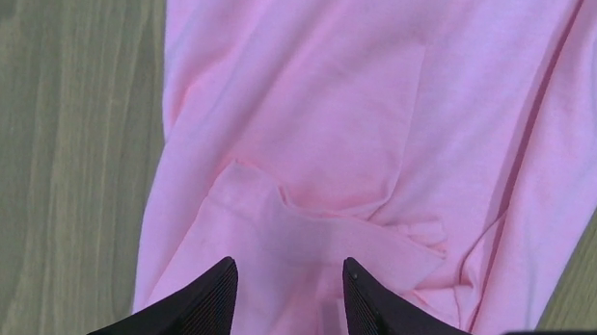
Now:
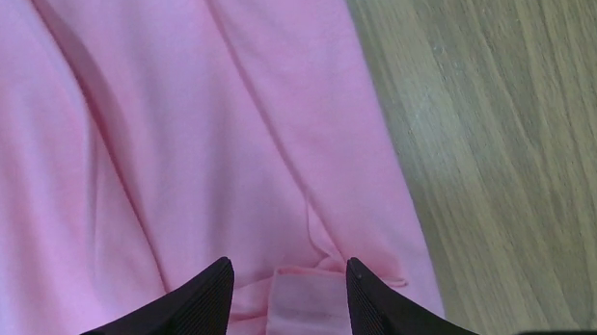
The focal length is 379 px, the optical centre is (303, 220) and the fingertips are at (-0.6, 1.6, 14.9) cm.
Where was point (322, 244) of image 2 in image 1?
[470, 272]
